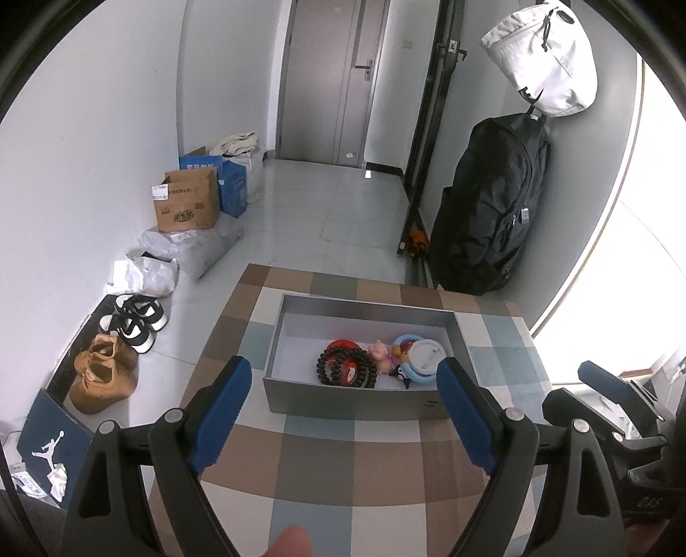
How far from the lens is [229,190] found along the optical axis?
3.738 ft

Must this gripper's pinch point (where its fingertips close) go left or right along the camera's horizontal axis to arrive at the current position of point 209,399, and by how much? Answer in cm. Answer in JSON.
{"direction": "left", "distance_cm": 4.4}

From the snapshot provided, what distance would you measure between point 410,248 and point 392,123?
60.64 inches

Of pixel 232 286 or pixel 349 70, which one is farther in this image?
pixel 349 70

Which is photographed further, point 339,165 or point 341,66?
point 339,165

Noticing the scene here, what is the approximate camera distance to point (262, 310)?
314mm

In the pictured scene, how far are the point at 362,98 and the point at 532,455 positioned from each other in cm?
254.6

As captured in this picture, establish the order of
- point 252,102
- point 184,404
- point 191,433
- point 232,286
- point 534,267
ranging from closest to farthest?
point 191,433
point 184,404
point 534,267
point 232,286
point 252,102

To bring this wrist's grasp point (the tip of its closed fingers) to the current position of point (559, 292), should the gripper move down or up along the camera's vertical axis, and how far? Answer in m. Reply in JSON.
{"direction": "up", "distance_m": 0.035}

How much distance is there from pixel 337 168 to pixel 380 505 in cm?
249.4

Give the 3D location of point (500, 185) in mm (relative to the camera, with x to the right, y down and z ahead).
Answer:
(303, -204, 410)

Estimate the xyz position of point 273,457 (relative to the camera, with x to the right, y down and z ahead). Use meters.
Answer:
(-0.059, 0.140, 0.188)

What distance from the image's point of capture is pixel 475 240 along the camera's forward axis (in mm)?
507

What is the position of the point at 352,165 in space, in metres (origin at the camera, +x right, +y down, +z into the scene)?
(0.100, -1.217, 2.330)

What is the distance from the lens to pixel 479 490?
0.17 meters

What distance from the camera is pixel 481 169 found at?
458mm

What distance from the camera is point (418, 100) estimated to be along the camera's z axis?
5.974 feet

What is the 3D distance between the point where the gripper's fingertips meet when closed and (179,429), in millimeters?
86

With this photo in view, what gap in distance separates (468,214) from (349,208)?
1178 mm

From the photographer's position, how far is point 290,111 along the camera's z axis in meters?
2.00

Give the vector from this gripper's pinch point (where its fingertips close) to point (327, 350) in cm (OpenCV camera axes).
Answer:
(-1.5, 2.5, 13.7)

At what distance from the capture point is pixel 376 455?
0.20 metres

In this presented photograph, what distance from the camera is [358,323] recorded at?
277mm

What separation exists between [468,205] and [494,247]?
0.10 meters

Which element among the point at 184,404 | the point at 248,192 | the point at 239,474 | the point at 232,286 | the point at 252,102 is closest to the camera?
the point at 239,474

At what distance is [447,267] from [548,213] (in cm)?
28.2

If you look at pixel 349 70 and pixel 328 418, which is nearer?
pixel 328 418
